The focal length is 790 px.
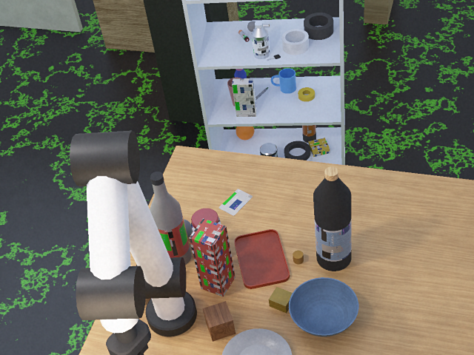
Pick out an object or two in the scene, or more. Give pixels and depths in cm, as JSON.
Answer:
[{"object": "bowl", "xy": [324, 306], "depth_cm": 188.5}, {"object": "bottle", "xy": [169, 220], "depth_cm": 189.0}]

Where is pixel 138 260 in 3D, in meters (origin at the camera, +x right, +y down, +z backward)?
(-0.207, 0.175, -1.656)

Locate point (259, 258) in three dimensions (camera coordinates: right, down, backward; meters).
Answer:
(0.058, 0.207, -2.010)

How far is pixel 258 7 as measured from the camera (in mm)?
4301

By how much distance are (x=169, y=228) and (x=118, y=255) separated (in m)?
0.561

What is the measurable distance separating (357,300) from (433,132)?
71.27 inches

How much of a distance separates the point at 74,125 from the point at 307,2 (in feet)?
4.776

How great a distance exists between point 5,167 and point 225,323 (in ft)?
6.900

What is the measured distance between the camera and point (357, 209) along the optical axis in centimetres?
209.4

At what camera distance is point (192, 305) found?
189.1cm

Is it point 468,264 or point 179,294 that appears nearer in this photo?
point 179,294

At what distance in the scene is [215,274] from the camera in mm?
1882

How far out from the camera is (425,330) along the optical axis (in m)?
1.814

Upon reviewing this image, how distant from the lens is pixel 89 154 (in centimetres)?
133.3

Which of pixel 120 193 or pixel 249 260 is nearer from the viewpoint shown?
pixel 120 193

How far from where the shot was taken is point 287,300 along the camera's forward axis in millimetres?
1878

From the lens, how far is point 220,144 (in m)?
3.513

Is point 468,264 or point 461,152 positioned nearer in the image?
point 468,264
